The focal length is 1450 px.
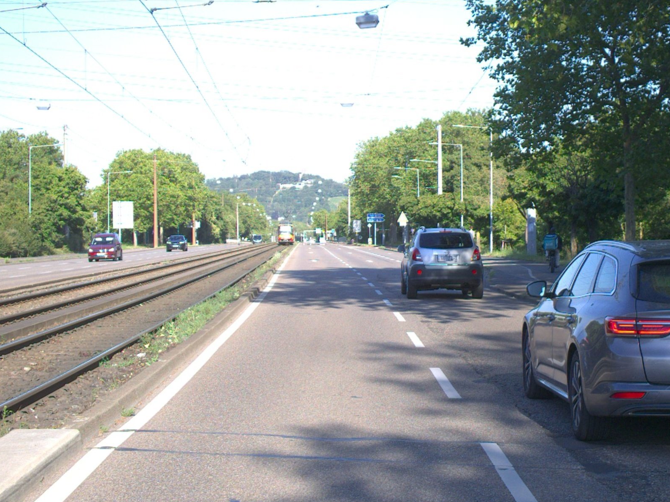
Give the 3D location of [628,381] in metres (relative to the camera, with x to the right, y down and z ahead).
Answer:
(1.84, 0.82, 9.05)

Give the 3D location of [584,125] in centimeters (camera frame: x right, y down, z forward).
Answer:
(782, -390, 4511)

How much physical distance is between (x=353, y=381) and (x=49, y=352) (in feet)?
21.7

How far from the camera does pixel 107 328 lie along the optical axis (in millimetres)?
25624

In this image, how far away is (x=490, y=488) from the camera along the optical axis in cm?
878

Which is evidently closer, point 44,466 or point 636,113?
point 44,466

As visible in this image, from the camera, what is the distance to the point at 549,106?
4077cm

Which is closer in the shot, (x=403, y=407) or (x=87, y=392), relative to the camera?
(x=403, y=407)

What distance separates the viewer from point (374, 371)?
16.5 metres

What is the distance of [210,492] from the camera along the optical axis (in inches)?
338

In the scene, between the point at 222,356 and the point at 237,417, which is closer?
the point at 237,417

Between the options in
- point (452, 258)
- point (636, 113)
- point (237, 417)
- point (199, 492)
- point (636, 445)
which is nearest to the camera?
point (199, 492)

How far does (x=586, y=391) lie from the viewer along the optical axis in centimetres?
1055

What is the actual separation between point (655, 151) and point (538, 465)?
97.1ft

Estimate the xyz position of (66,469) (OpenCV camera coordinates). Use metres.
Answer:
(-1.63, 1.32, 8.82)

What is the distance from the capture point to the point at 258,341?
2091 centimetres

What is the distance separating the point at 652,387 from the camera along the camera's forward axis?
29.1ft

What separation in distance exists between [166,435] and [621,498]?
3928mm

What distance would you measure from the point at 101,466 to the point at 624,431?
11.0 ft

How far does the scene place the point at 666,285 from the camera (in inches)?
364

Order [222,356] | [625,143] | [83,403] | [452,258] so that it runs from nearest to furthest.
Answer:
[83,403] < [222,356] < [452,258] < [625,143]

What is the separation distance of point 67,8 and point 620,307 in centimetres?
1847

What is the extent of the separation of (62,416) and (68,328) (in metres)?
12.5
